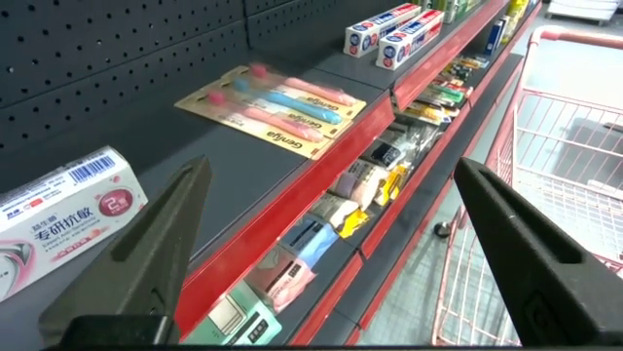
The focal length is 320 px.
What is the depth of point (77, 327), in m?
0.063
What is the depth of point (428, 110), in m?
1.160
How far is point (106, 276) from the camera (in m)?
0.074
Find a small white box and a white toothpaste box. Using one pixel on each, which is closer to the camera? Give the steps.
Small white box: pixel (399, 45), depth: about 50.8 cm
White toothpaste box: pixel (63, 211), depth: about 25.7 cm
Comparison: 25.7 < 50.8
Closer to the camera: white toothpaste box
